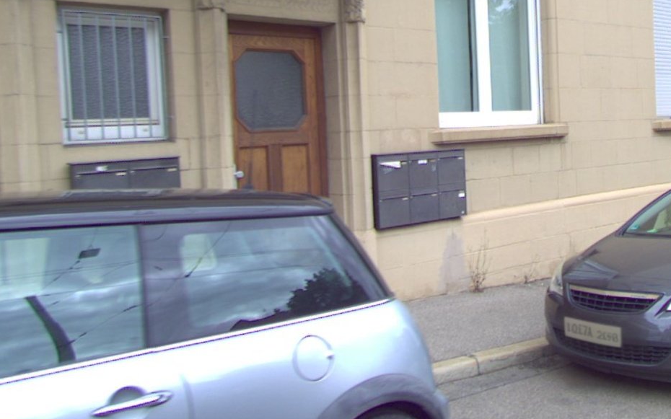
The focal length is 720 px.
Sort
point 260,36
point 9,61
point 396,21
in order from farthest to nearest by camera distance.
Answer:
point 396,21 → point 260,36 → point 9,61

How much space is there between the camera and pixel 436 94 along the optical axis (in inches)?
306

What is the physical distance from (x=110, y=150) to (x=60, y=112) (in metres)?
0.42

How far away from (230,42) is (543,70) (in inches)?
156

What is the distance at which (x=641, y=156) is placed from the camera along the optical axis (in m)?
9.16

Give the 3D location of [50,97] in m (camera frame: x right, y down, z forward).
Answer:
(-1.96, -0.76, 5.24)

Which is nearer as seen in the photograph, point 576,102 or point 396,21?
point 396,21

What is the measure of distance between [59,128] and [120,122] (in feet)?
1.67

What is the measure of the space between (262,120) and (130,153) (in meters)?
1.31

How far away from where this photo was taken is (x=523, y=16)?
8.44 meters

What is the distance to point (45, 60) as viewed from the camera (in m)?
5.21

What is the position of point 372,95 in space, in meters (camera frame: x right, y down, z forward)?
(0.36, -1.04, 6.74)

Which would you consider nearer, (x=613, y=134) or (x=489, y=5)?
(x=489, y=5)

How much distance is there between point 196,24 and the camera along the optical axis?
572 centimetres

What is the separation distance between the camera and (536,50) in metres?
8.30

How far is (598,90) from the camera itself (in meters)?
8.62

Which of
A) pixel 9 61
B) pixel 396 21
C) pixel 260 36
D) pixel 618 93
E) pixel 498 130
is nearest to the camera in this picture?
pixel 9 61

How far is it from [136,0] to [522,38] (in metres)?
4.86

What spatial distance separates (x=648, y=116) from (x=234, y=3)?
6095mm

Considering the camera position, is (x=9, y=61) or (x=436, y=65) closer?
(x=9, y=61)

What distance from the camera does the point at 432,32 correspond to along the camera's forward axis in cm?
774

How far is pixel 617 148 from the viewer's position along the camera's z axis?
29.0ft

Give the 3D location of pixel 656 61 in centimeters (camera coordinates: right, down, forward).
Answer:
(456, -200, 957)
